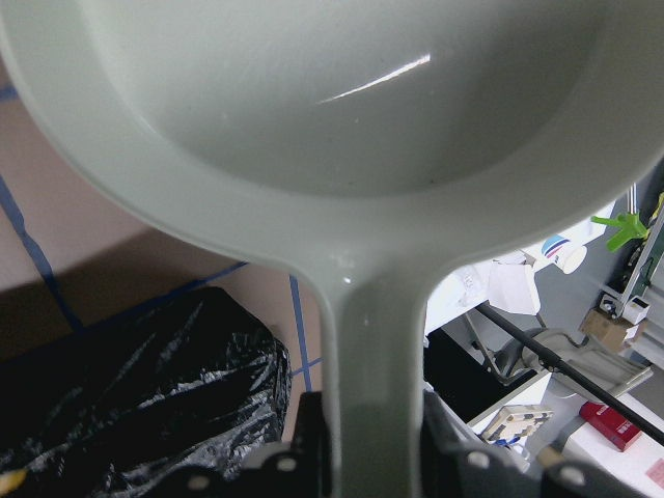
| the point at (436, 185)/the point at (80, 418) closer to camera | point at (436, 185) |
| range to the point at (452, 82) (cm) | 19.8 |
| closer one (the point at (476, 138), the point at (20, 83)) | point at (20, 83) |
| the point at (20, 83)–the point at (80, 418) distance (cm) | 36.6 |
| the point at (538, 185) distance to camera (cm) | 17.6 |
| depth to the point at (159, 24) (cm) | 17.7 |
